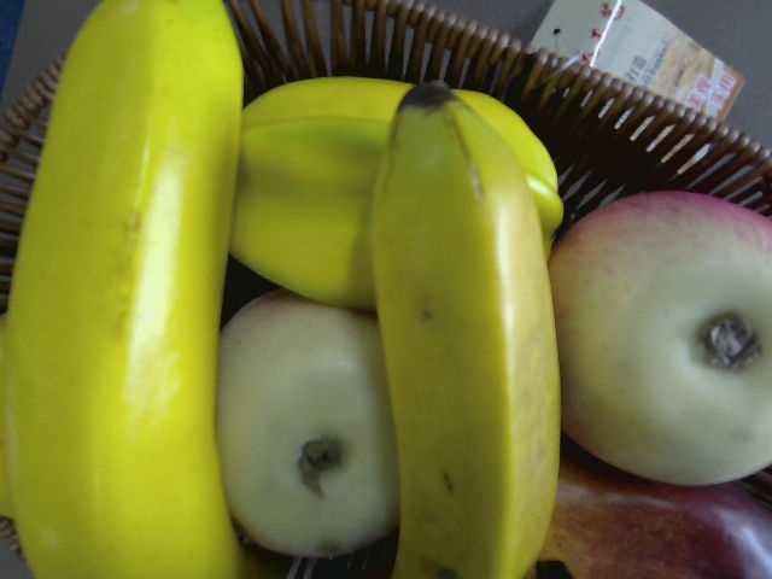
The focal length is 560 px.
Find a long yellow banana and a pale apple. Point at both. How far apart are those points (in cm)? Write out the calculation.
Long yellow banana: pixel (462, 282), depth: about 10.5 cm
Pale apple: pixel (306, 443), depth: about 13.9 cm
Gap in the image plane: about 5.2 cm
Depth gap = 13.9 - 10.5 = 3.4 cm
Straight-line distance = sqrt(gap in the image plane^2 + depth gap^2) = sqrt(5.2^2 + 3.4^2) = 6.2 cm
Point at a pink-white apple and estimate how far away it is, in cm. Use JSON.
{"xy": [660, 274], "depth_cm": 13.5}
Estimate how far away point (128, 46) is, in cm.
11.7
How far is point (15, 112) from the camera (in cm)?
16.9
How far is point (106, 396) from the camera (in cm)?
10.7
